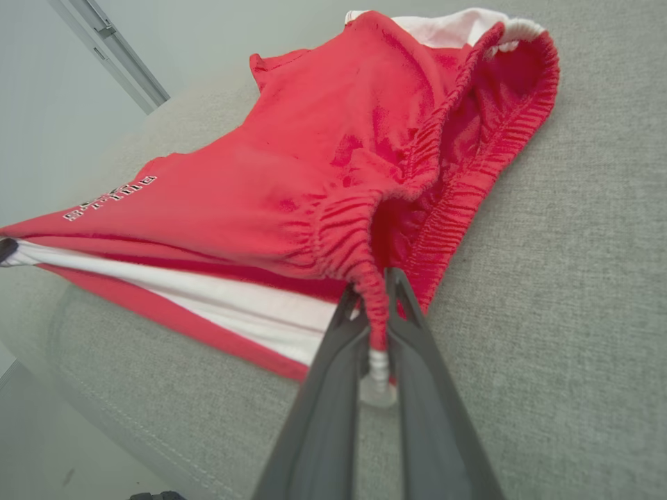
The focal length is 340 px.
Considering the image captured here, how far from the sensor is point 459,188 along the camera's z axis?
14.5cm

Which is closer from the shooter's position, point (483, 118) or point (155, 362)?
point (483, 118)

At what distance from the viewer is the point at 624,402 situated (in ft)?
0.30

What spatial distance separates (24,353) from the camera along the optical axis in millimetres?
271

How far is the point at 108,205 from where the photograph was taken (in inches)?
8.86

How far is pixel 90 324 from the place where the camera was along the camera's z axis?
0.805 ft

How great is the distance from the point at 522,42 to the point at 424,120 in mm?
58

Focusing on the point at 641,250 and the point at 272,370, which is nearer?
the point at 641,250

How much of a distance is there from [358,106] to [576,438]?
6.64 inches

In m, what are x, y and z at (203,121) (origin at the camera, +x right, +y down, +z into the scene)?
(-0.136, -0.135, 0.372)

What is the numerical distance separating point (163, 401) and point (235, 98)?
30.3 centimetres

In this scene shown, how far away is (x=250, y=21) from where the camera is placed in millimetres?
758

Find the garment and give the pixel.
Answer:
(256, 209)

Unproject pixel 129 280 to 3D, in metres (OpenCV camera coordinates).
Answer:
(-0.109, 0.017, 0.193)

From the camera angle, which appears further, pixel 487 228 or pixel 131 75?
pixel 131 75

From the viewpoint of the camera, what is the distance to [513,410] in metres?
0.10

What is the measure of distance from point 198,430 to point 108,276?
10.3cm

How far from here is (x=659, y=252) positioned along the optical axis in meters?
0.11
